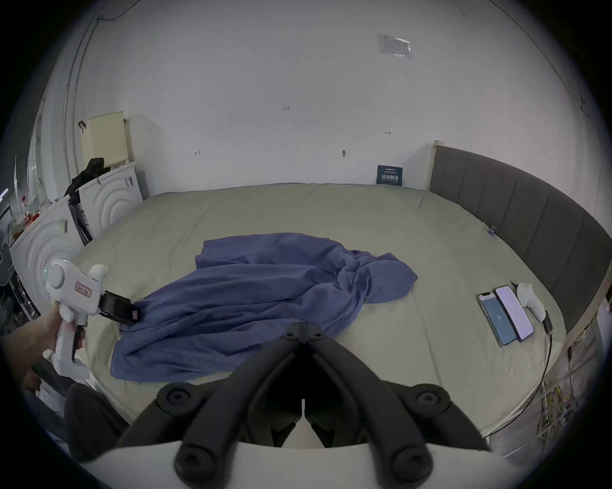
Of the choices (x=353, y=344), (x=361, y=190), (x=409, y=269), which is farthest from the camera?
(x=361, y=190)

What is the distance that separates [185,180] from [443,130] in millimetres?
1861

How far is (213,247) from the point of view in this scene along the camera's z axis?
1.448 feet

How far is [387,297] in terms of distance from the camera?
300 mm

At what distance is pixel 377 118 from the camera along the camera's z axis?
85.1cm

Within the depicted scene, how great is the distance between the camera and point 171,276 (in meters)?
0.362

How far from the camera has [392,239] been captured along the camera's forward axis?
18.68 inches

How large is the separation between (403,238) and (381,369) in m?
0.377

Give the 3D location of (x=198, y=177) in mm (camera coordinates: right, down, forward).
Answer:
(-768, -484, 1086)

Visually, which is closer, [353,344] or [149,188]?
[353,344]

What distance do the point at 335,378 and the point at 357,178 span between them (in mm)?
1155

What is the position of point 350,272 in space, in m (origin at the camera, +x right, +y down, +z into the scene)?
(0.080, 0.049, 0.316)

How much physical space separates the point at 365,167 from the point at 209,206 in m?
0.914

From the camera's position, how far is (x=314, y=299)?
27.8cm

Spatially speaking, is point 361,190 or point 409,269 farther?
point 361,190

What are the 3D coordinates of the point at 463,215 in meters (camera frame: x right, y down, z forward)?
(0.665, -0.124, 0.567)

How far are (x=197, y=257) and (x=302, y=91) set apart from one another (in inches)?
40.29

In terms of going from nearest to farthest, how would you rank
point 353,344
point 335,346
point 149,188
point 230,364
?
point 335,346 → point 230,364 → point 353,344 → point 149,188

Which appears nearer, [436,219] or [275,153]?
[436,219]

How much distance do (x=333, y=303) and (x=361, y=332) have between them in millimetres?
68

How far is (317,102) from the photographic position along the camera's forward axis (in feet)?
2.712

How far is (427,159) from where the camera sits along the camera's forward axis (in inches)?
36.92

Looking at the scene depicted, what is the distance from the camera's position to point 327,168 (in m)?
1.044
